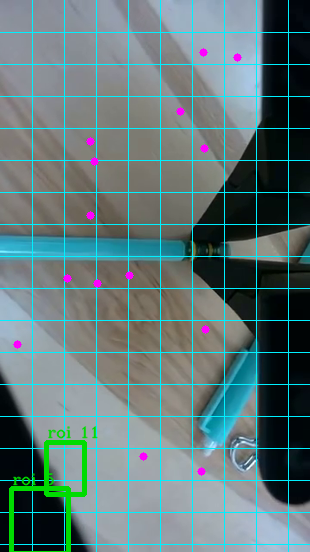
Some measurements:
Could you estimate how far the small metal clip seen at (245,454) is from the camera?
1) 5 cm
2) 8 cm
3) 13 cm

3

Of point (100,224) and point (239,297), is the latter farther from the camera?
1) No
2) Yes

1

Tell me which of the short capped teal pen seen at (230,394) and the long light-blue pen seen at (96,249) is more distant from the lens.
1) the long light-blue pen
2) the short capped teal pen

2

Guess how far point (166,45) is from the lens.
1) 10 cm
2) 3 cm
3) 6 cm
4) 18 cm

1

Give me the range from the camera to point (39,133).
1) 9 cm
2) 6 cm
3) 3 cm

1

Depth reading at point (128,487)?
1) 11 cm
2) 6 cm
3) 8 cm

1

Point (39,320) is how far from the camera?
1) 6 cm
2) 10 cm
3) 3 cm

2

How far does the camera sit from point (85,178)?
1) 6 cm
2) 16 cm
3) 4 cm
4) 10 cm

4

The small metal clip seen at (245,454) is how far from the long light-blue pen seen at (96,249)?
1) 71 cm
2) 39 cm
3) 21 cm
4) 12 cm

4

